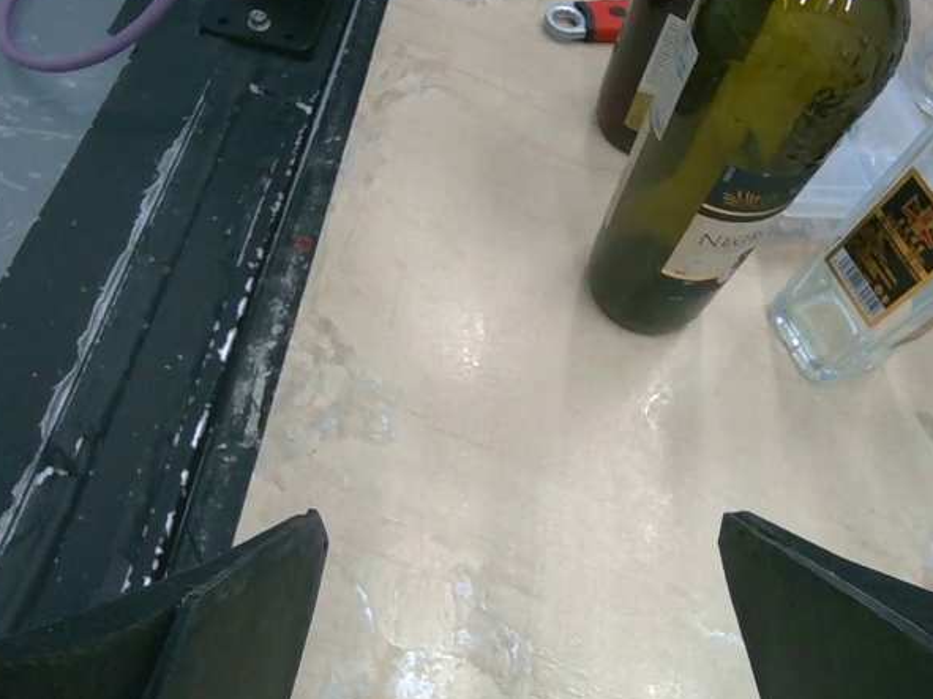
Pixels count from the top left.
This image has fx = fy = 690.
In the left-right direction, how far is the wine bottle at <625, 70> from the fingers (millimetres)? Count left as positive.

-64

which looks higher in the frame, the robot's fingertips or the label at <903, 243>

the label at <903, 243>

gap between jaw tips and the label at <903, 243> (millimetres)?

260

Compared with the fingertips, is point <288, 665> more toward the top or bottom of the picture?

bottom

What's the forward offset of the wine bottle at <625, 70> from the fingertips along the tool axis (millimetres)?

345

